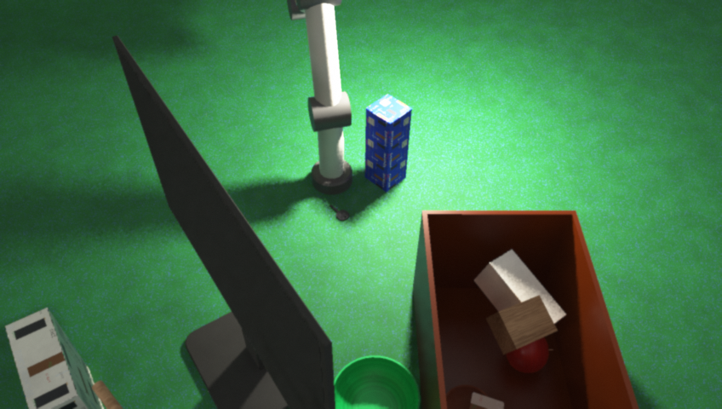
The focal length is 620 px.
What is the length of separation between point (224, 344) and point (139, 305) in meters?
0.196

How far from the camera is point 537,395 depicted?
1.050 m

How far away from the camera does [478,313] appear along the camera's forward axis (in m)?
1.159

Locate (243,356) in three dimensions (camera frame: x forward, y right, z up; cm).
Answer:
(108.8, -20.6, -26.8)

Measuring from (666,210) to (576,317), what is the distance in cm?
47.8

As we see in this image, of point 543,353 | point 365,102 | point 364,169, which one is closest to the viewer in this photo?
point 543,353

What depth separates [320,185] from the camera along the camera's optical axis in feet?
4.415

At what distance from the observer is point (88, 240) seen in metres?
1.273

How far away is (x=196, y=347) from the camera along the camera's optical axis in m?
1.100

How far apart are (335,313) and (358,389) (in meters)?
0.161

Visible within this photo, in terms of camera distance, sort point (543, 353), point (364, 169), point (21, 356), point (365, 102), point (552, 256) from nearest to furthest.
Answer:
1. point (21, 356)
2. point (543, 353)
3. point (552, 256)
4. point (364, 169)
5. point (365, 102)

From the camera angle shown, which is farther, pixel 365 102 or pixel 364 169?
pixel 365 102

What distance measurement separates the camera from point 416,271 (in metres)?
1.129

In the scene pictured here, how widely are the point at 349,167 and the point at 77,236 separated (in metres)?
0.588

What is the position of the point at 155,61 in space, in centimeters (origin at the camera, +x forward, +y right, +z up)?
(169.3, -56.4, 39.1)

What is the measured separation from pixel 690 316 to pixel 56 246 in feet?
4.103

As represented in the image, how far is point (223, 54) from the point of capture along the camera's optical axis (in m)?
1.717

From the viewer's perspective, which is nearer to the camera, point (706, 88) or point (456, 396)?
point (456, 396)

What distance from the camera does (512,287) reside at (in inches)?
39.56

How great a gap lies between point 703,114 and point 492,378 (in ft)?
3.151

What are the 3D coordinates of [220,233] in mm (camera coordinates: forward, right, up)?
(772, -175, -36)

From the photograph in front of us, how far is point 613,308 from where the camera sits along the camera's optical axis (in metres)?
1.171

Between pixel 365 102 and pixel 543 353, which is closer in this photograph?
pixel 543 353
